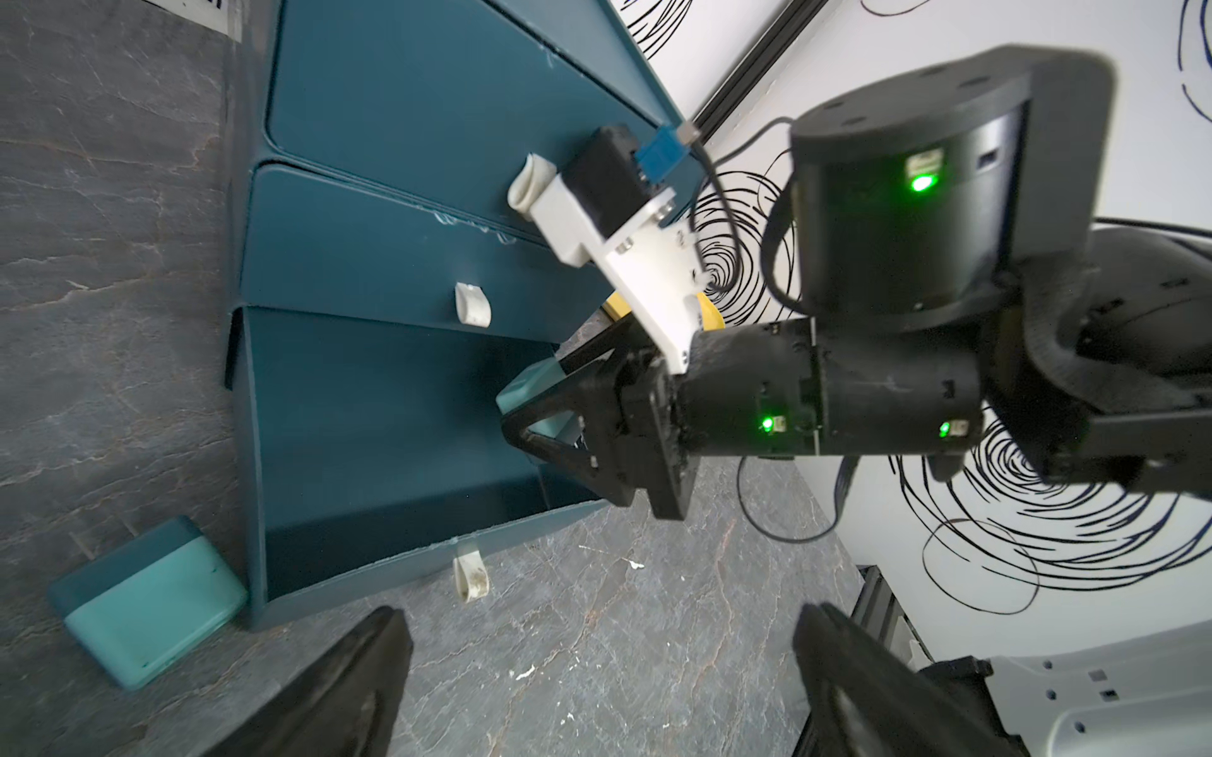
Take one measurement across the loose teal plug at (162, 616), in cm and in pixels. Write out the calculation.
Physical size ≈ 4.6 cm
Edges: (113, 551), (189, 652)
Apparent size = √((189 - 113)² + (652 - 551)²) = 126 px
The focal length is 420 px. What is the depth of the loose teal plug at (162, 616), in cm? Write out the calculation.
Distance from the camera = focal length × physical size / apparent size = 420 × 4.6 / 126 = 15.3 cm
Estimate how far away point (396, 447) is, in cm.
27.3
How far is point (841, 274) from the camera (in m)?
0.13
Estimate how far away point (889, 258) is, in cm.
12.1
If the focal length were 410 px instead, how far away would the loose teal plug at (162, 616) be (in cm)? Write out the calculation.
Distance from the camera = focal length × physical size / apparent size = 410 × 4.6 / 126 = 15.0 cm
